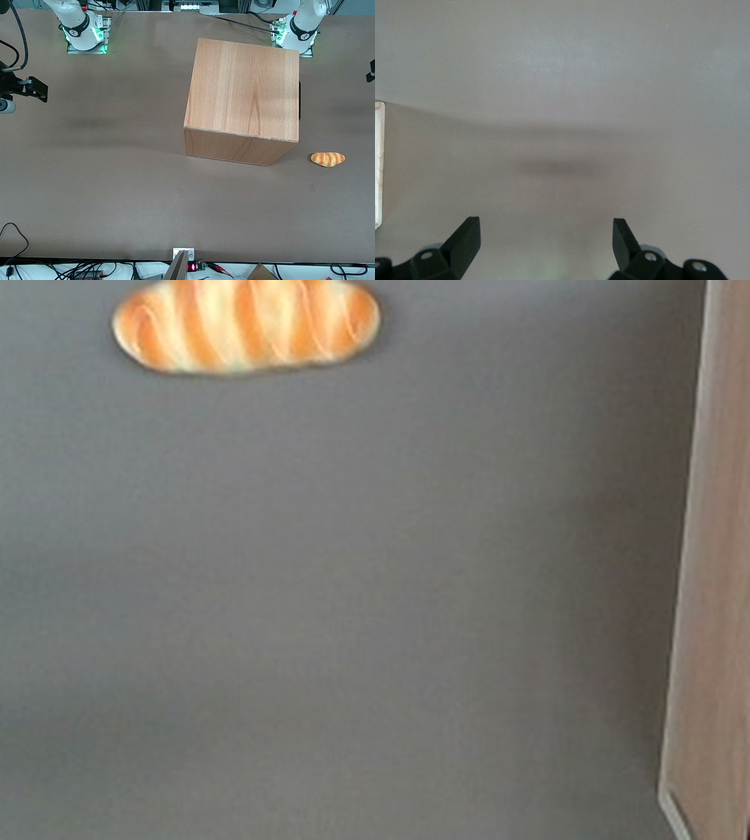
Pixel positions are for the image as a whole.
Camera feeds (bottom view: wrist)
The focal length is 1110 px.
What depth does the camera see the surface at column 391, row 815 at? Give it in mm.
668 millimeters
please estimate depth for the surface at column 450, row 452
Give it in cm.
61.8 centimeters
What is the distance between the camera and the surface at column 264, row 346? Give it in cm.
58.1 centimeters
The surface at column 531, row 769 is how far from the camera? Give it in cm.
65.9 centimeters
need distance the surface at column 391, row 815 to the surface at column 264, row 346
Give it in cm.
28.4 centimeters
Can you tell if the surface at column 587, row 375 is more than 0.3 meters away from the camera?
yes
